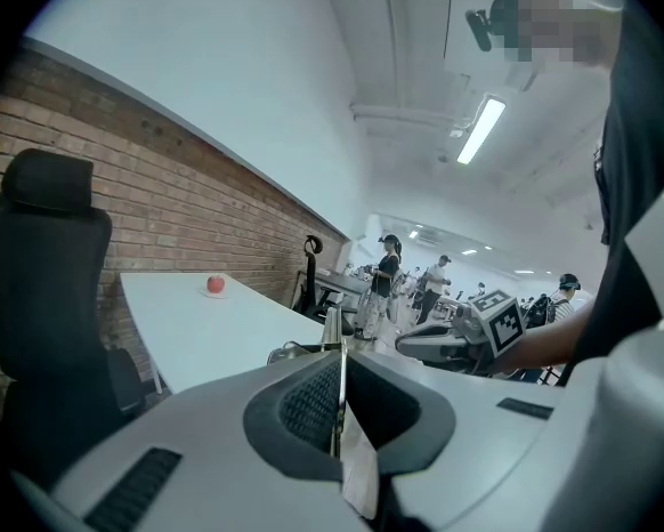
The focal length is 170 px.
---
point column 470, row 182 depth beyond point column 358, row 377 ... 2.4 m.
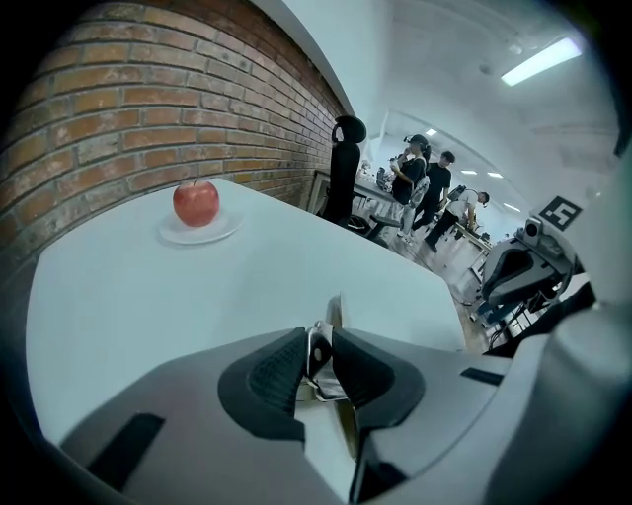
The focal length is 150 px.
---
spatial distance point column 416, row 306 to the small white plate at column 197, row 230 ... 0.4 m.
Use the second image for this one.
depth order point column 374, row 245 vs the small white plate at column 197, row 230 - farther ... Point column 374, row 245.
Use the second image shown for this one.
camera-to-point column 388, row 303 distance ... 0.2 m.
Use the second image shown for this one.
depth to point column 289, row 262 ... 0.2 m.
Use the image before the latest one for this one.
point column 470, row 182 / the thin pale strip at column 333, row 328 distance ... 3.9 m.
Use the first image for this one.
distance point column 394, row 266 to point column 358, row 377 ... 2.5 m.
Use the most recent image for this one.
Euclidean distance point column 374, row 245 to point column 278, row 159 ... 0.8 m.
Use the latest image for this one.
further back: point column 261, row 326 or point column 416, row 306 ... Point column 416, row 306.
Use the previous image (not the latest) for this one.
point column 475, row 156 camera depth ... 2.0 m.
